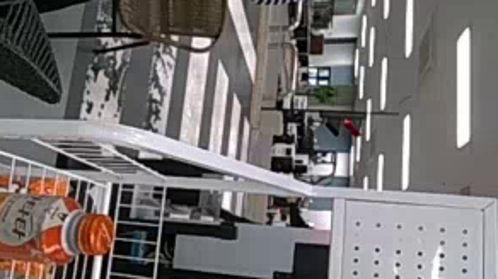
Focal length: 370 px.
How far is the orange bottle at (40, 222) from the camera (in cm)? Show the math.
Physical size ≈ 6.0 cm
Opposite edges: (36, 261), (44, 195)
Apparent size = √((44 − 36)² + (261 − 195)²) = 66 px
Depth = focal length × physical size ÷ apparent size = 370 × 6.0 ÷ 66 = 33.6 cm
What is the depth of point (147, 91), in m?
2.686
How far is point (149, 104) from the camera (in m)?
2.721
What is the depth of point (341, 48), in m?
8.735
